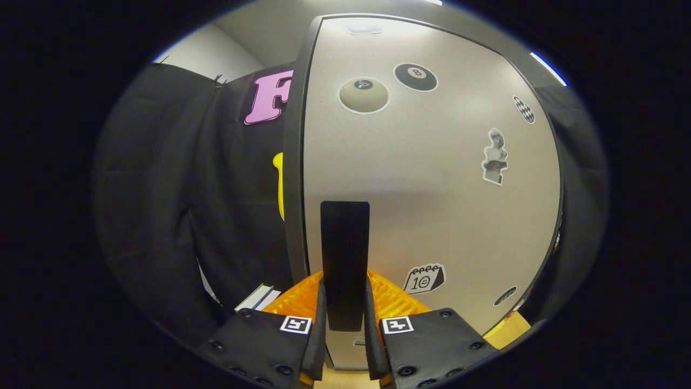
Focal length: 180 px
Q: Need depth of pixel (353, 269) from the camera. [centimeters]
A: 11.4 centimeters
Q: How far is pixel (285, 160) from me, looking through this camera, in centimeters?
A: 14.2 centimeters
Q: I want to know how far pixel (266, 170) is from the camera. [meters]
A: 0.584 meters
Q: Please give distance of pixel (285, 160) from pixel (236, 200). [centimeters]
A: 60.2 centimeters
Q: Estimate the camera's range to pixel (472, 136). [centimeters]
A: 12.3 centimeters
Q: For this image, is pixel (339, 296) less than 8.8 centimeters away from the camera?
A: nope
